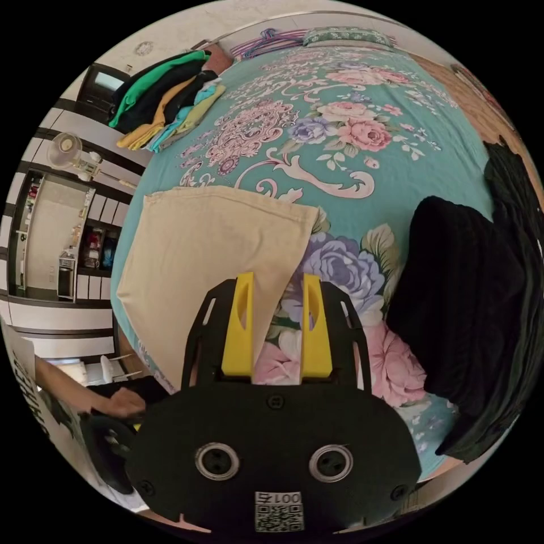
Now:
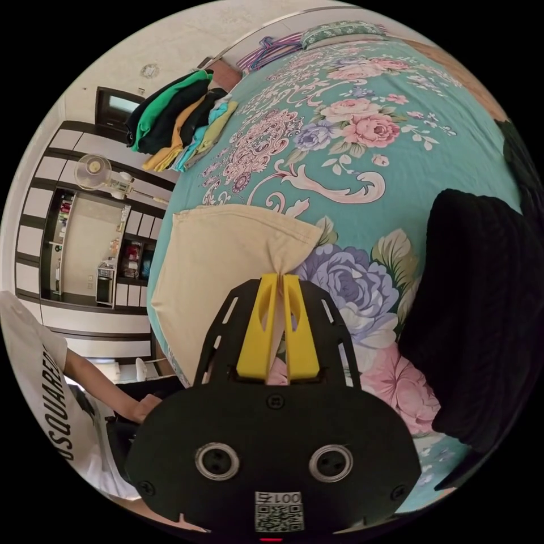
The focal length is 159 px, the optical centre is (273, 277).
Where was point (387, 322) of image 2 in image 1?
[375, 303]
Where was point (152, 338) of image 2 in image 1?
[114, 333]
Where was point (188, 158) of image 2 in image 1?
[165, 138]
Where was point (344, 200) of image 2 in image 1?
[337, 193]
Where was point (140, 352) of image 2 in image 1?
[104, 349]
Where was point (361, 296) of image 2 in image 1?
[352, 280]
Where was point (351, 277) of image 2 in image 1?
[343, 264]
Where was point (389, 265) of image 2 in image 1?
[376, 254]
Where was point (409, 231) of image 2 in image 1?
[393, 226]
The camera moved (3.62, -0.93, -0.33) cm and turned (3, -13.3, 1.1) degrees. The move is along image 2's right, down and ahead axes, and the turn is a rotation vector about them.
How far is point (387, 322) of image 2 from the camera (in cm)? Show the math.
Same point in image 1: (375, 303)
Lens distortion: too large to triangulate
Depth ~ 12.5 cm
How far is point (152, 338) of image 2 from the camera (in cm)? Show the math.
Same point in image 1: (114, 333)
Lens distortion: too large to triangulate
Depth ~ 243.4 cm
